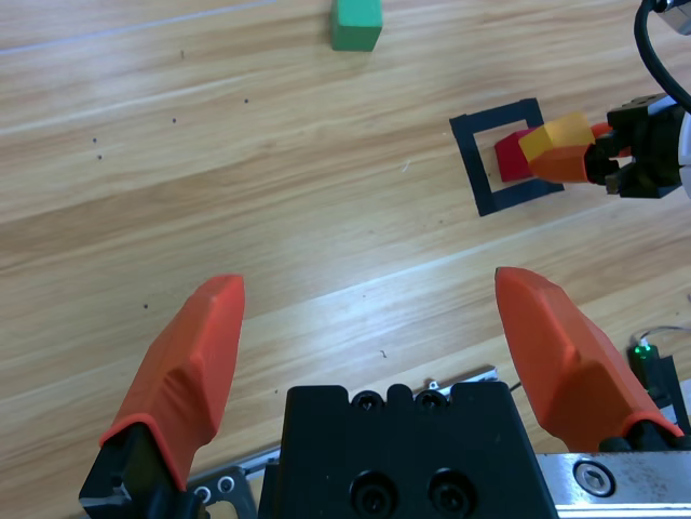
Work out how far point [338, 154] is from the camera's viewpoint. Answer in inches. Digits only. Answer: 15.9
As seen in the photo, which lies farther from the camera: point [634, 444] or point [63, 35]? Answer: point [63, 35]
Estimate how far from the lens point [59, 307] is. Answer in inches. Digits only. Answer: 14.0
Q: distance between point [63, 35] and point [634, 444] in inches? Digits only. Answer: 18.9
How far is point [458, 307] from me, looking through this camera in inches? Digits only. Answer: 16.4
